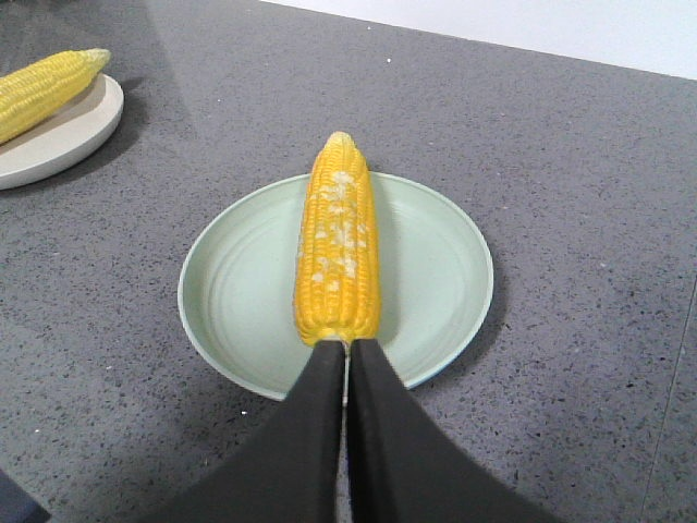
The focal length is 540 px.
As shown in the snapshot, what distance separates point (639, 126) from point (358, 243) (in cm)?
28.8

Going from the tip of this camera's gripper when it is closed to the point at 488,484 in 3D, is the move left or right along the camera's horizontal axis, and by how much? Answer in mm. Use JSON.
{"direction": "right", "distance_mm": 17}

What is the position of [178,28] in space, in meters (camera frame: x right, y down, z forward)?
(-0.207, -0.263, 0.659)

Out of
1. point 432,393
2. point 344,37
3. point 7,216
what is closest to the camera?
point 432,393

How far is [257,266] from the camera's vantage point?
1.166ft

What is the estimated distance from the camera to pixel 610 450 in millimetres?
258

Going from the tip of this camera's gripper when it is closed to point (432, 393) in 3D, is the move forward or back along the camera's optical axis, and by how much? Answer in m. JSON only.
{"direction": "forward", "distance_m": 0.166}

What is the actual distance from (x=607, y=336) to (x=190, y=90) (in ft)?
1.44

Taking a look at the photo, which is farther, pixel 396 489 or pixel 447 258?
pixel 447 258

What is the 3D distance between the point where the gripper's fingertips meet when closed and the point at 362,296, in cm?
17.3

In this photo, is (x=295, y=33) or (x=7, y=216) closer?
(x=7, y=216)

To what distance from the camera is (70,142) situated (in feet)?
1.54

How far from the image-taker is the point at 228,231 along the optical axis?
369 millimetres

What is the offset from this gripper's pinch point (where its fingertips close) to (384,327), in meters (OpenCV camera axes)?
(0.021, 0.018, 0.191)

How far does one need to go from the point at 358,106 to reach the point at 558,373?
309 millimetres

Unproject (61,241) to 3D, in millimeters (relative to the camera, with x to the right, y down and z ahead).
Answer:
(-208, -2, 393)

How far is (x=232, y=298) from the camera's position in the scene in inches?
13.20

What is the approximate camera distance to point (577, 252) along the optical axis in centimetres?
35.1

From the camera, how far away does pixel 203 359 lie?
31.4cm

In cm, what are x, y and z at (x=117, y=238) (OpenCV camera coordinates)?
(-16.8, -0.5, 39.2)

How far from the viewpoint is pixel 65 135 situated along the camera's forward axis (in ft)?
1.58

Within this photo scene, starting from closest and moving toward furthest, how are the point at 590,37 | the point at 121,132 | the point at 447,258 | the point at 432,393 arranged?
1. the point at 432,393
2. the point at 447,258
3. the point at 121,132
4. the point at 590,37

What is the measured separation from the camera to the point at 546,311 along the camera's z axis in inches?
12.56

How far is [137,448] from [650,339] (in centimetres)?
28.0

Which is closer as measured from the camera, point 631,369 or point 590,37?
point 631,369

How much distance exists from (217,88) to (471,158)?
27.1 cm

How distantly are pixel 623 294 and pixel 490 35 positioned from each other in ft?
1.28
